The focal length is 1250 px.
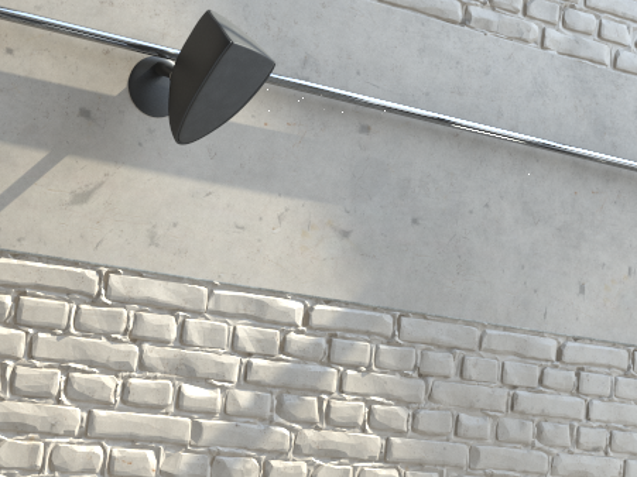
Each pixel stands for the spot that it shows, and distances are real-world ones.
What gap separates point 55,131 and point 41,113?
0.17 feet

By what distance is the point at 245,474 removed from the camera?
9.82ft

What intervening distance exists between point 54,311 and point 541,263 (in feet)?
4.59

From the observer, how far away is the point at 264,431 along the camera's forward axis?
119 inches

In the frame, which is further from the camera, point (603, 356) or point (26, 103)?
point (603, 356)

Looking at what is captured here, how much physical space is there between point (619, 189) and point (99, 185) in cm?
158

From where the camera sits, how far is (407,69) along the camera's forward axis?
10.7 ft

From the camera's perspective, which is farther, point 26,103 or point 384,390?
point 384,390

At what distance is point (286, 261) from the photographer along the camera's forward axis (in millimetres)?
3064

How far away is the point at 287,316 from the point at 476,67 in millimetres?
886

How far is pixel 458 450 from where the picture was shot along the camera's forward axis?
130 inches

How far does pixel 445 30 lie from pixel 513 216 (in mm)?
541

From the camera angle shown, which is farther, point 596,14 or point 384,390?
point 596,14

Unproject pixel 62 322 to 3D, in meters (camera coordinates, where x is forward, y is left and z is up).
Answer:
(2.77, 0.57, -0.19)

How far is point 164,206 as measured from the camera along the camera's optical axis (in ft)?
9.52

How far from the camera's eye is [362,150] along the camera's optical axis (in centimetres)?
319

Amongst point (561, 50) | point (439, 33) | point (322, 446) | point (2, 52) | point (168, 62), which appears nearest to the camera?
point (2, 52)

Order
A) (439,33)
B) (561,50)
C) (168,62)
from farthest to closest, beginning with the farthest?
1. (561,50)
2. (439,33)
3. (168,62)

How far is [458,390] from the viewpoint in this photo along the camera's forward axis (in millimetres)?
3319

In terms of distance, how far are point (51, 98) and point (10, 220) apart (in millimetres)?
291

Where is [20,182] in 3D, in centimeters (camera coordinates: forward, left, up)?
(273, 66, 12)

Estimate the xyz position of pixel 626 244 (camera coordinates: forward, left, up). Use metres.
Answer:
(3.64, -0.89, -0.02)

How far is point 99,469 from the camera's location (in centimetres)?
281
